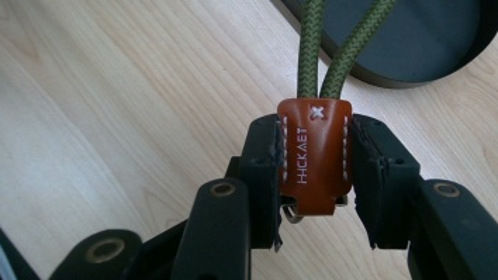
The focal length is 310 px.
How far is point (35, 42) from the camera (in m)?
0.25
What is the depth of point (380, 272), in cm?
24.1
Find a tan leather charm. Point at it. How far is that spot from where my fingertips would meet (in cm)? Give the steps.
Where the fingertips would meet: at (313, 140), depth ≈ 11.2 cm
Tan leather charm: at (315, 170), depth ≈ 9.7 cm
Forward = object depth − fingertip depth = 9.7 − 11.2 = -1.5 cm
Right of the fingertips ≈ 0.0 cm
Down from the fingertips ≈ 0.9 cm
Total distance = √(forward² + right² + down²) = √((-1.5)² + 0.0² + 0.9²) = 1.7 cm
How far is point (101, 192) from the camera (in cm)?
23.9
